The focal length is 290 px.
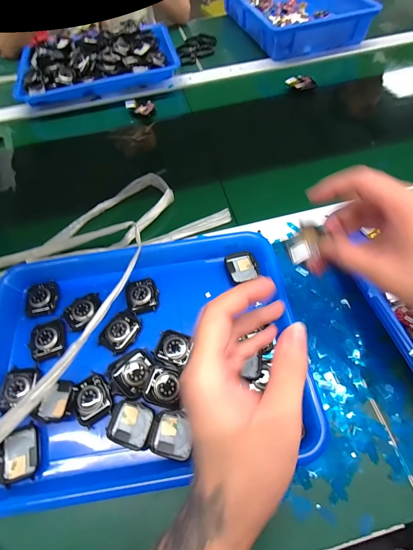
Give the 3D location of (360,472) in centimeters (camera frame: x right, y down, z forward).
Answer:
(14.0, 17.9, 26.2)

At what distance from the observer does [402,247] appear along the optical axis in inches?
8.04

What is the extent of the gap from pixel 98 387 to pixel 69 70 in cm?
60.0

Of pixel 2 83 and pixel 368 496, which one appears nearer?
pixel 368 496

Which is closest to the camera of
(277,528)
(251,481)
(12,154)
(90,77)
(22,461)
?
(251,481)

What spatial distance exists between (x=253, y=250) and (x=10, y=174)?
717 mm

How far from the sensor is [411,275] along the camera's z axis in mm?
200

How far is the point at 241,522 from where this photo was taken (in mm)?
152

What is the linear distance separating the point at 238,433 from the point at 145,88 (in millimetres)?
678

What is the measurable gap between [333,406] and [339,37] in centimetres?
75.8

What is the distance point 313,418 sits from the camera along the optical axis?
0.860ft

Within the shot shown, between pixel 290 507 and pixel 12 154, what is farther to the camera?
pixel 12 154

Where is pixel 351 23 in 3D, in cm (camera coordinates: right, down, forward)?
(30.8, -53.3, 61.3)

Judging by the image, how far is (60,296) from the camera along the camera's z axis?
1.176 ft

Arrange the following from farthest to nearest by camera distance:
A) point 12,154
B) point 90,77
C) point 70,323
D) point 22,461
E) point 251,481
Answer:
point 12,154
point 90,77
point 70,323
point 22,461
point 251,481

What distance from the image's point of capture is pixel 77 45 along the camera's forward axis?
64.3cm

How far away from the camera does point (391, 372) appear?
0.303 meters

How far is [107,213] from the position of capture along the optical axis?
1.443 ft

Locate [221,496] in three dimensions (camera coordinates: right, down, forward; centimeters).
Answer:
(0.8, 11.6, 15.2)

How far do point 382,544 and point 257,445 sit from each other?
324mm

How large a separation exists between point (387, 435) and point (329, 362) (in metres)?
0.079

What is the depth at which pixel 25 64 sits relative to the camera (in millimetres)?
609

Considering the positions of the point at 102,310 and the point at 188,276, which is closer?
the point at 102,310
